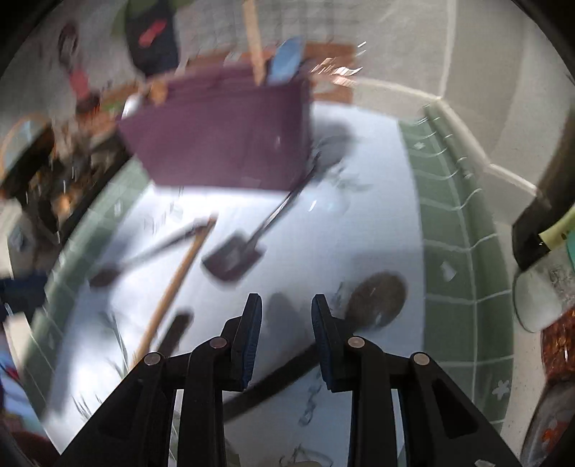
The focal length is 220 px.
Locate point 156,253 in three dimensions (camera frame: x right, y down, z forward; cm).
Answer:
(-11.3, 0.8, 16.8)

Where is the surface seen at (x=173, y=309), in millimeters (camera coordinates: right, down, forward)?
(-81, 47, 139)

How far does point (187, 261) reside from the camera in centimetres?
16.2

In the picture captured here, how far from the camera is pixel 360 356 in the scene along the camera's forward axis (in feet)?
0.226

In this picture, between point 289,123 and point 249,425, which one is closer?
point 249,425

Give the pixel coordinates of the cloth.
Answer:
(359, 230)

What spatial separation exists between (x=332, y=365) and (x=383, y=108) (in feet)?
1.201

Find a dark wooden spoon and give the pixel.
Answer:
(375, 299)

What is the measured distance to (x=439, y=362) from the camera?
103 mm

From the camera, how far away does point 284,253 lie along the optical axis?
16.0 centimetres

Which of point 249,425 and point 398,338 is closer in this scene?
point 249,425

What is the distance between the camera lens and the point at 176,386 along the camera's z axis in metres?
0.060

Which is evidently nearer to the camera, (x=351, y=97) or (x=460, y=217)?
(x=460, y=217)

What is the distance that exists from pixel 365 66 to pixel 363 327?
35.5 centimetres

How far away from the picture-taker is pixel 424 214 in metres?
0.171

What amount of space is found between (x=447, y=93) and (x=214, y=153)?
0.347m

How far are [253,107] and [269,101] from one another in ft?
0.041

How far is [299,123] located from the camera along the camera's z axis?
0.137 meters

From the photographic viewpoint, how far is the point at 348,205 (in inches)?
7.15
